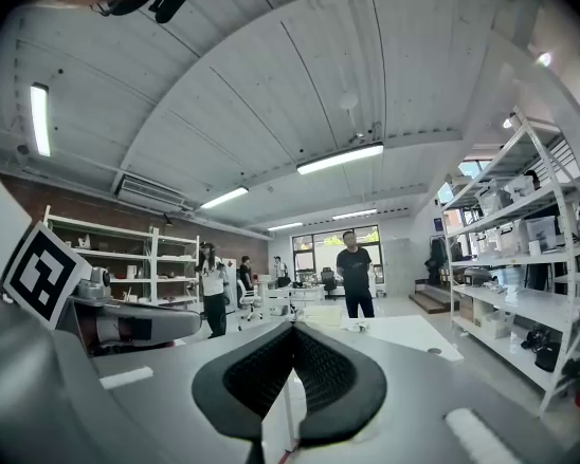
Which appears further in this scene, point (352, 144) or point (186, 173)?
point (186, 173)

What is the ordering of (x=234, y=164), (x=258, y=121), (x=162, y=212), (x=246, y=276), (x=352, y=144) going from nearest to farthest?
(x=258, y=121) < (x=352, y=144) < (x=234, y=164) < (x=162, y=212) < (x=246, y=276)

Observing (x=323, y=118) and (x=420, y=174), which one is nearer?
(x=323, y=118)

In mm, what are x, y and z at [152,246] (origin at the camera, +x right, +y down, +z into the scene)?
(-2491, 236, 2405)

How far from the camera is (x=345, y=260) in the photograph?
214.7cm

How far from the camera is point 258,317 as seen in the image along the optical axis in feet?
11.128

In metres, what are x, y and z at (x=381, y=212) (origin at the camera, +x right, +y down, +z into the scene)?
(3.027, -0.661, 4.864)

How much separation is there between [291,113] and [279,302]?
2.483m

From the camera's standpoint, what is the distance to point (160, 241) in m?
2.778

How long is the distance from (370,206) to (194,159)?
14.816 ft

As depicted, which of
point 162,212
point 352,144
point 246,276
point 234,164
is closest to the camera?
point 352,144

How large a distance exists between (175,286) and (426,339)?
13.689 ft

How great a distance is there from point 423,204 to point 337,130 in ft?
11.580

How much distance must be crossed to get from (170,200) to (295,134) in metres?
2.726

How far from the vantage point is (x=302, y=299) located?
288.8cm

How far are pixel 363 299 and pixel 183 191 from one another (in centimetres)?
385.1

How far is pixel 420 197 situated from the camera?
3.530 m

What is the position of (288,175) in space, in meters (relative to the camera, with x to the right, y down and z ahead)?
(-0.029, -0.930, 2.588)

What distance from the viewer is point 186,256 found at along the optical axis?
10.034 feet

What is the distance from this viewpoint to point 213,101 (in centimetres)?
135.6

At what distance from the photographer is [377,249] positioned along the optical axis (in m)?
4.822

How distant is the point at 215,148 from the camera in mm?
2045

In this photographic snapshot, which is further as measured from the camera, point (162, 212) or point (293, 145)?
point (162, 212)
